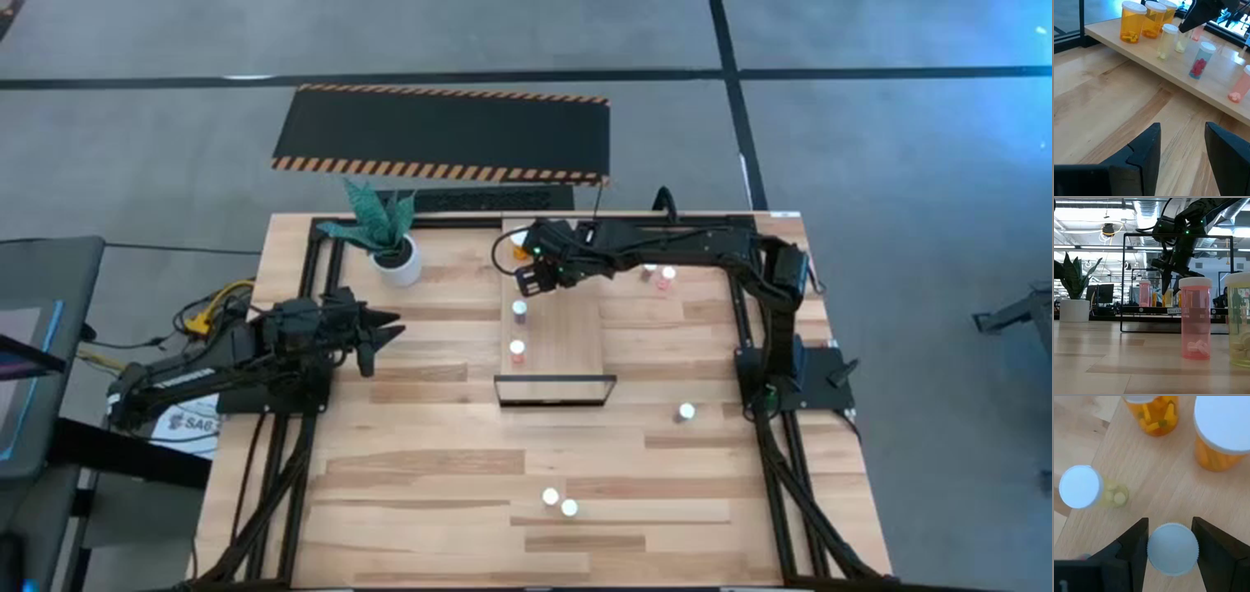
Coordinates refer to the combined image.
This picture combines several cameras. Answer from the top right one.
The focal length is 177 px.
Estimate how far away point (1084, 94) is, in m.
0.27
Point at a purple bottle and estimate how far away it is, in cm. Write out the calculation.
Position in the image: (1200, 57)
Edges: (1195, 79), (1209, 42)
Span in the image = sqrt((1209 - 1195)**2 + (79 - 42)**2) = 40 px
Real span ~ 6.5 cm
Depth = focal length * real span / span in the image = 177 * 6.5 / 40 = 28.8 cm
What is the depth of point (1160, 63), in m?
0.32
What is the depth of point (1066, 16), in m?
1.60
